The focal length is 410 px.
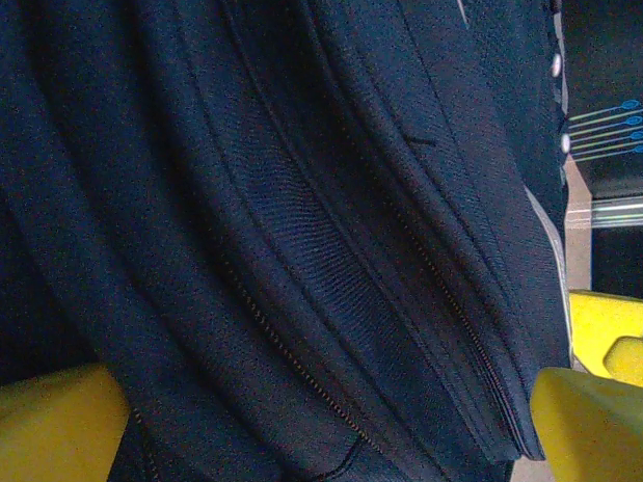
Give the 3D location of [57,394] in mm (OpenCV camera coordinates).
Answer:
(-48, 28, 73)

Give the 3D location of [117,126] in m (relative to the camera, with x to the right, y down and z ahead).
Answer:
(-0.036, -0.021, 0.072)

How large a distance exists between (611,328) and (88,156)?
27.3 centimetres

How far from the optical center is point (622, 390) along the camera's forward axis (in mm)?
76

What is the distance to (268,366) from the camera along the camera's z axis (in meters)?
0.091

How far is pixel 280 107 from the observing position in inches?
3.20

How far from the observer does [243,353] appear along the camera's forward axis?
88mm

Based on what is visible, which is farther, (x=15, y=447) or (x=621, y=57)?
(x=621, y=57)

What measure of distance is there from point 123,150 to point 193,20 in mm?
26

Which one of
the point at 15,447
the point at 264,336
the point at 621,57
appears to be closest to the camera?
the point at 15,447

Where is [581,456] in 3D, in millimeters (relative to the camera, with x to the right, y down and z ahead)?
(50, 41, 76)

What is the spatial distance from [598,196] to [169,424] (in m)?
0.845

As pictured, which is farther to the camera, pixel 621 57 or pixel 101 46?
pixel 621 57

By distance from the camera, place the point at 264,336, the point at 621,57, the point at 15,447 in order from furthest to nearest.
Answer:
the point at 621,57 → the point at 264,336 → the point at 15,447

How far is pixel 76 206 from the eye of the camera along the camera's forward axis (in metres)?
0.073

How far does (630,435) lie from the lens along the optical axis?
64 mm

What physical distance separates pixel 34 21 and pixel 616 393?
125 mm

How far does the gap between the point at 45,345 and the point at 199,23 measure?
2.72 inches

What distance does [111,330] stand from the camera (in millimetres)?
77

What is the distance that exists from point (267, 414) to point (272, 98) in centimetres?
7.0

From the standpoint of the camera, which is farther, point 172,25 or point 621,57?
point 621,57

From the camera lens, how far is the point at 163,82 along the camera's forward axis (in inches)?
2.75

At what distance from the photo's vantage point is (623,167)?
62.8 cm
